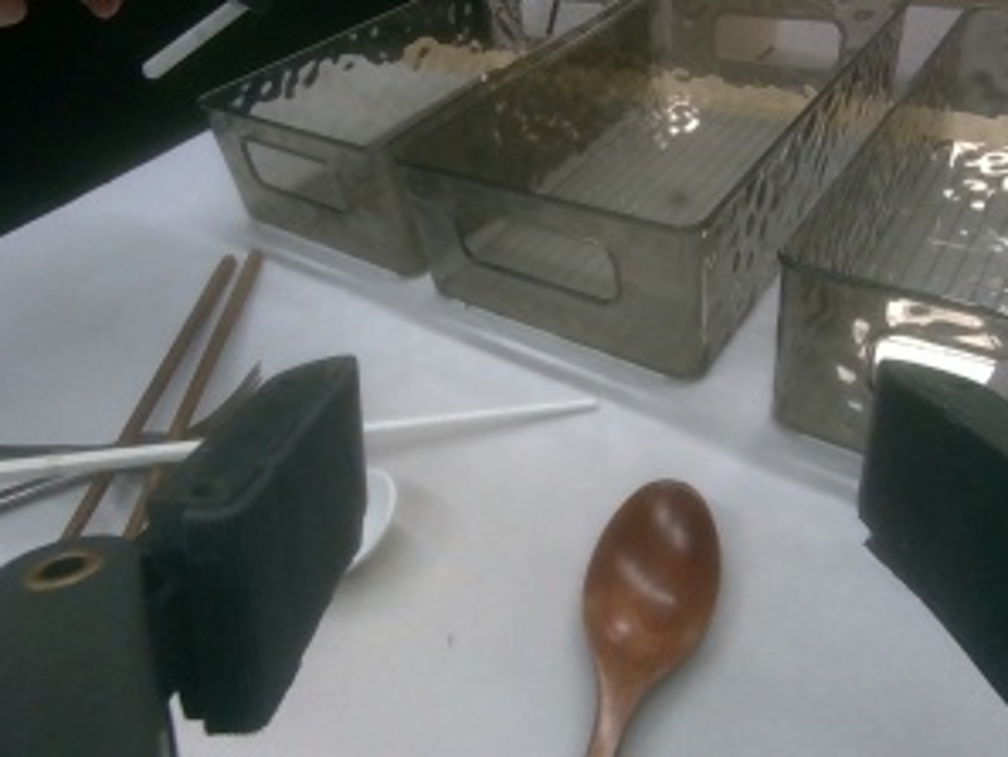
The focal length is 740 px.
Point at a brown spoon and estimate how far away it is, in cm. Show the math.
Pixel: (653, 575)
Opposite edges: (585, 619), (707, 619)
Size in the image = 707 − 585 = 122 px
Real size ≈ 3.7 cm
Depth = focal length × real size ÷ size in the image = 740 × 3.7 ÷ 122 = 22.4 cm
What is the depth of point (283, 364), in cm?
35.5
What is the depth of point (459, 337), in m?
0.352
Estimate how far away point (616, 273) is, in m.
0.292
